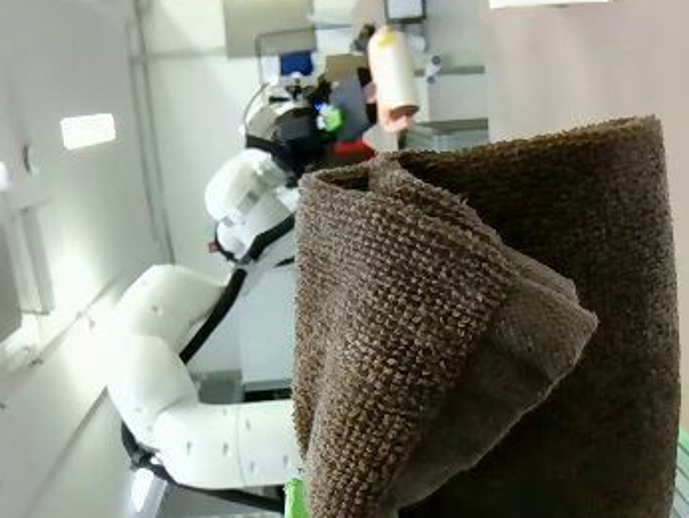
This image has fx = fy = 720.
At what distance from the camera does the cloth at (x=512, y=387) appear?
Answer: 0.110m.
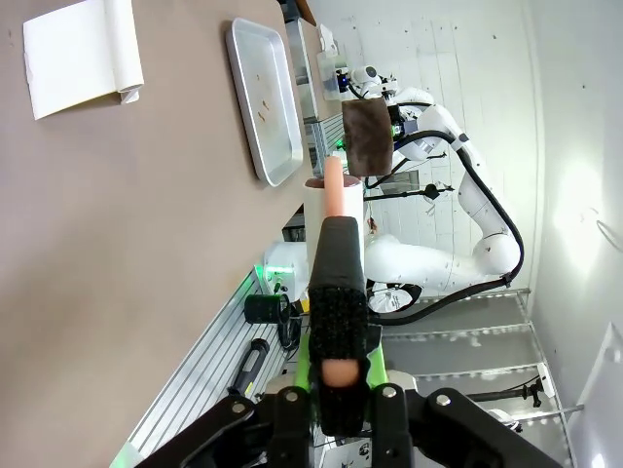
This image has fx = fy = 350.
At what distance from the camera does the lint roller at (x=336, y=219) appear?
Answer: 0.165m.
